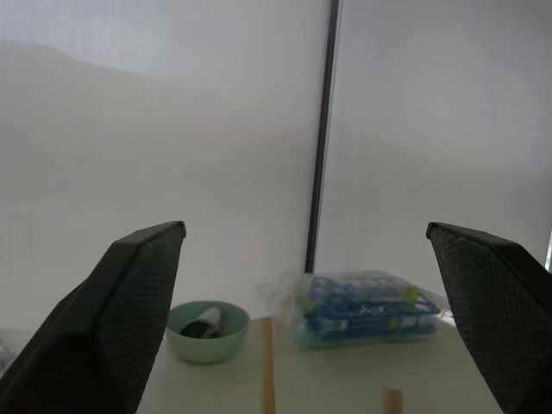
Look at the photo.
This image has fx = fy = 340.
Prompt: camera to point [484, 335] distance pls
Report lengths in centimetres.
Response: 7.5 centimetres.

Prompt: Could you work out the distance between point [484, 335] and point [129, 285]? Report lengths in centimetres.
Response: 7.7 centimetres.

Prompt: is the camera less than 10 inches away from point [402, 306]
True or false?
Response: False.

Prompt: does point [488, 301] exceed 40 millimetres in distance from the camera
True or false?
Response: True.

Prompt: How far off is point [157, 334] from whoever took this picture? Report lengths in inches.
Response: 3.2 inches.

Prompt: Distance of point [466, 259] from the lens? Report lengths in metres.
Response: 0.084 metres.

